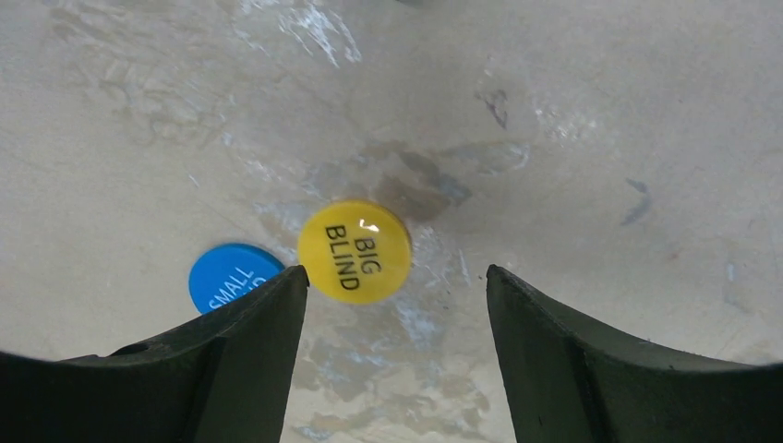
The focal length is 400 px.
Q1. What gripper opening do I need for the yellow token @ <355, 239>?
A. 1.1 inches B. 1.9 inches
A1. B

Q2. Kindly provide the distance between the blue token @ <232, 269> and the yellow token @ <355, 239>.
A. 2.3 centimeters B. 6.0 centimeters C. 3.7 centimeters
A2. B

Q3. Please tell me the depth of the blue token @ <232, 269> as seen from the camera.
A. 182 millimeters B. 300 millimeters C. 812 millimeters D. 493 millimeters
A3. A

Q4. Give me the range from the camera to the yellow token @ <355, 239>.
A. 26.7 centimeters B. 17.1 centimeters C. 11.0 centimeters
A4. B

